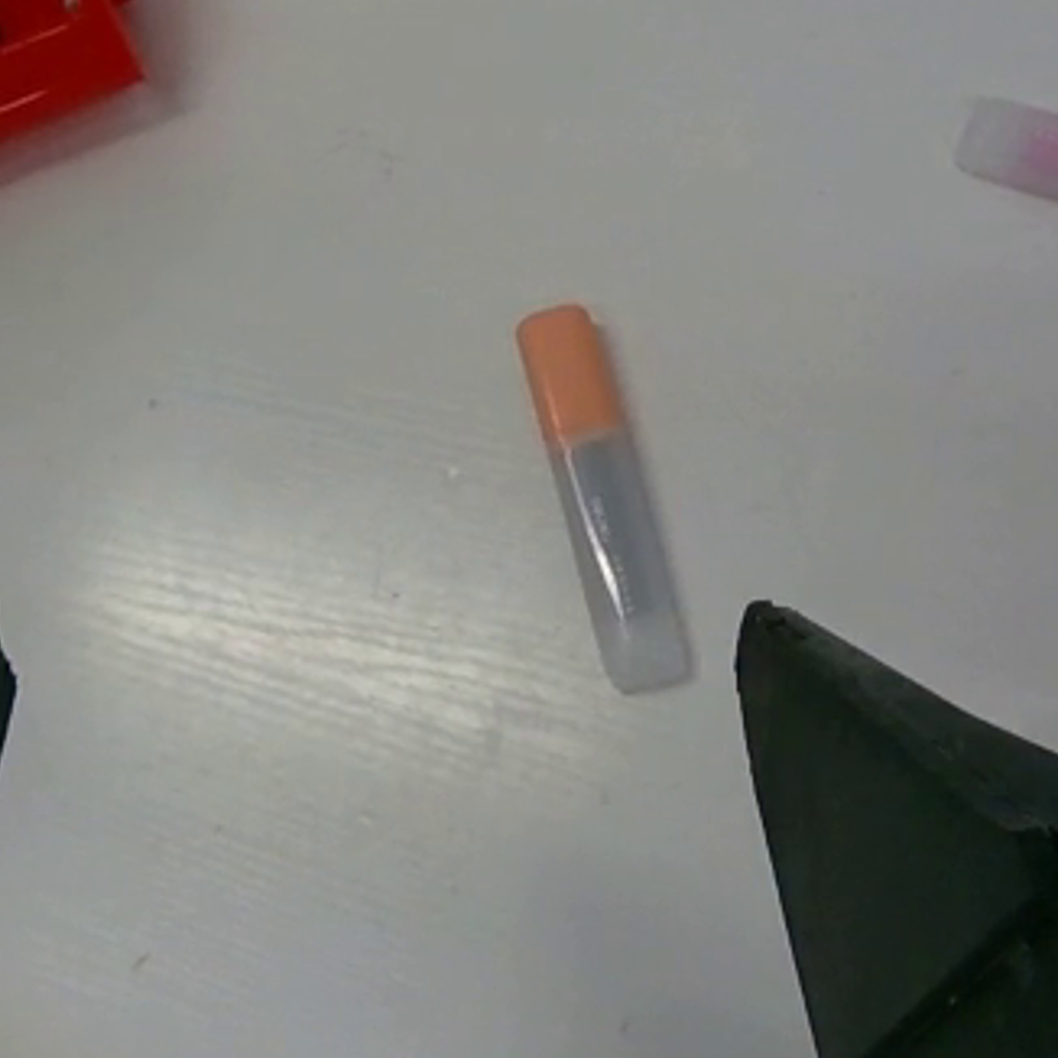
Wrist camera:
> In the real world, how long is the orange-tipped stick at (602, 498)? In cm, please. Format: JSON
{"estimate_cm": 11.9}
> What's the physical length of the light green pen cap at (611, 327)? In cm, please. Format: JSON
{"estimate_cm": null}
